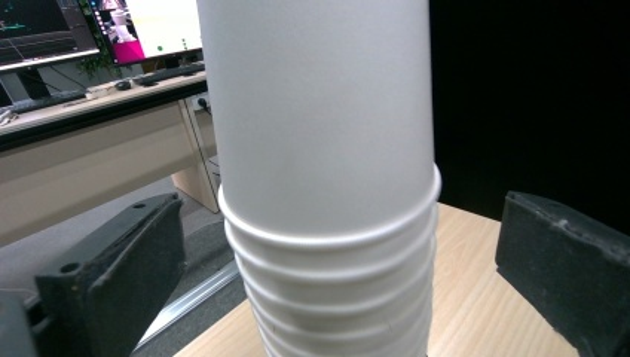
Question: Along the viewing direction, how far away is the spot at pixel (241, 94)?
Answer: Roughly 3 in.

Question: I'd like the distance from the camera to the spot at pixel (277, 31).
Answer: I'd say 3 in.

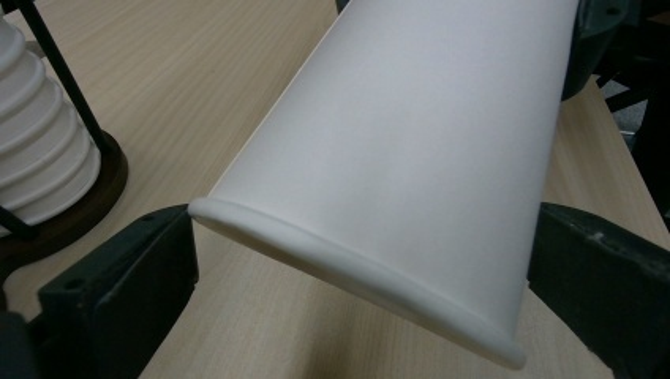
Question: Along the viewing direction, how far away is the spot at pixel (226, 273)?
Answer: Roughly 7 in.

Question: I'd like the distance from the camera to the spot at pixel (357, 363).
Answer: I'd say 6 in.

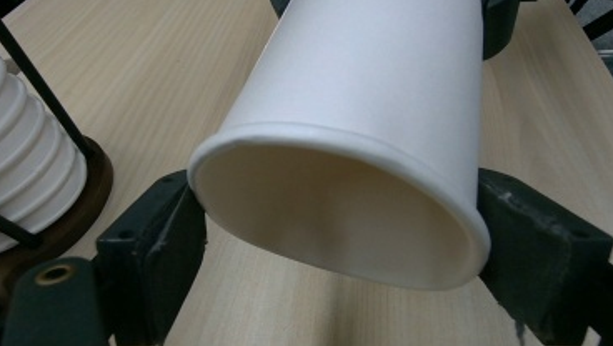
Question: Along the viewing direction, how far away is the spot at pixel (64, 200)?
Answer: Roughly 8 in.

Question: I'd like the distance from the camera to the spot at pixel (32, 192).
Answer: I'd say 7 in.

